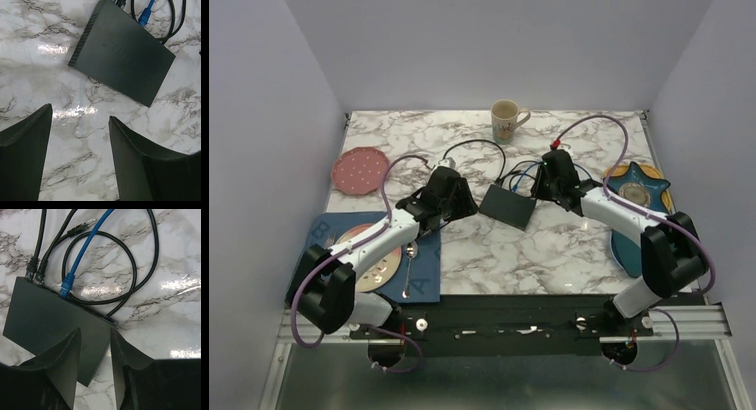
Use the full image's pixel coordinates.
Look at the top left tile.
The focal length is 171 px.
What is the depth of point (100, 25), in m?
0.221
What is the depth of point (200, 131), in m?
0.428
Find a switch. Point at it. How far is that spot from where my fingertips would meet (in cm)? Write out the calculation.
Where the fingertips would meet: pixel (78, 120), depth ~ 14.9 cm
Switch: pixel (122, 50), depth ~ 24.3 cm
Ahead = object depth - fingertip depth = 24.3 - 14.9 = 9.4 cm
Right of the fingertips ~ 5.8 cm
Down from the fingertips ~ -8.7 cm
Total distance = sqrt(ahead**2 + right**2 + down**2) = sqrt(9.4**2 + 5.8**2 + (-8.7)**2) = 14.1 cm
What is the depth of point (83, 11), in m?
0.236
